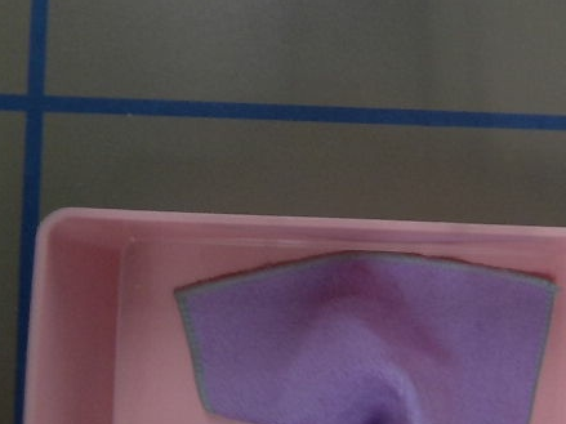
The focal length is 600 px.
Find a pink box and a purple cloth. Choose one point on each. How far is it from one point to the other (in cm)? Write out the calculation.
Pink box: at (75, 366), depth ≈ 30.0 cm
Purple cloth: at (378, 353), depth ≈ 32.9 cm
Difference in the image plane ≈ 15.4 cm
Depth difference = 32.9 - 30.0 = 2.9 cm
Total distance = √(difference in the image plane² + depth difference²) = √(15.4² + 2.9²) = 15.7 cm
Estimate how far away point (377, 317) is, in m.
0.35
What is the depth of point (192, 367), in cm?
36.0
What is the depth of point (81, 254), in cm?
30.4
